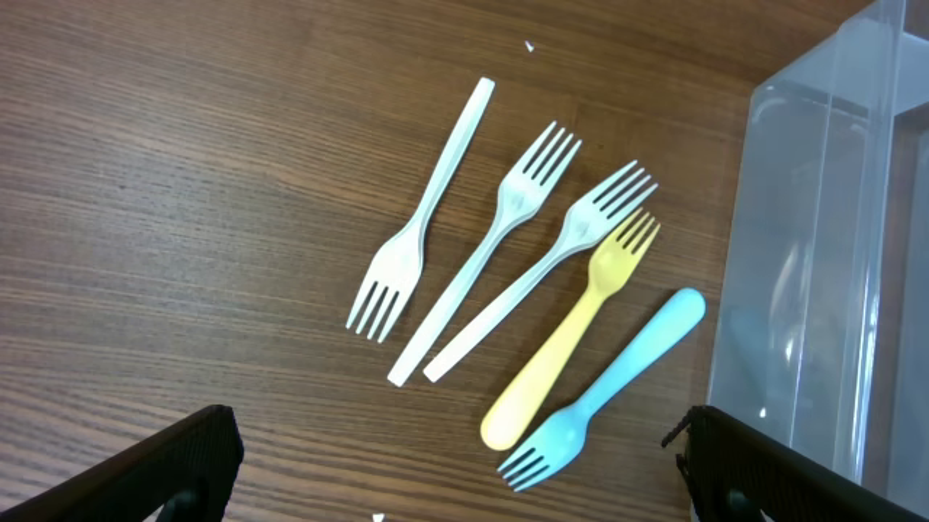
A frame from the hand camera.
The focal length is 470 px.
1. can u tell if the blue fork at (x=553, y=444) is left or right of gripper
right
2. How far is the pale blue utensil handle at (x=678, y=316) displaced sideways from the gripper fingers, in cm? Digits only. Count right as positive.
12.6
3. In the wrist cam view, is the blue fork at (x=553, y=444) up or down from where the gripper points, and by how much, in cm? Digits only. Positive means up.
-12.4
4. how far is the yellow utensil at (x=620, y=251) away from the gripper tips
I need it in cm. Digits only.
20.9
5. In the direction the fingers point, how far is the blue fork at (x=553, y=444) ahead of the jaws, in cm? Digits only.
11.0
6. Would the pale blue utensil handle at (x=678, y=316) remain out ahead of the end effector after it moves 30 centimetres forward?
nope
7. Estimate the left/right move needed to align the gripper with the white fork at (x=527, y=186). I need it in cm. Digits only. Use signs: + is right.
3.7
